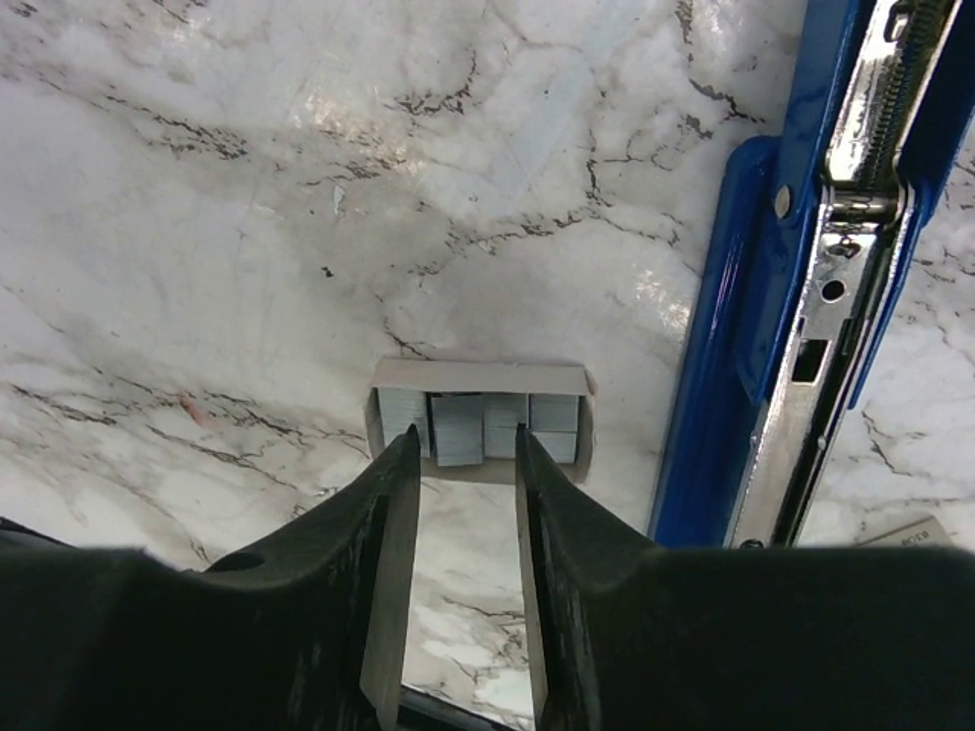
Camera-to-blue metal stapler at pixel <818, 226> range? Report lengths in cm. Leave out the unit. 10
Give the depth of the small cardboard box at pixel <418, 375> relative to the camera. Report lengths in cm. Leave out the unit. 15
